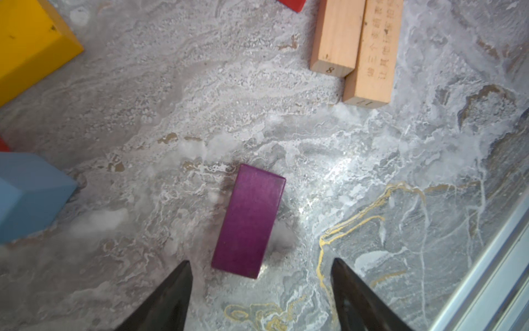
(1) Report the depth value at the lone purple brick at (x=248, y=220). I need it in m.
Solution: 0.108 meters.
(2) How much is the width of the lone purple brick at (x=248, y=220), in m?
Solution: roughly 0.028 meters
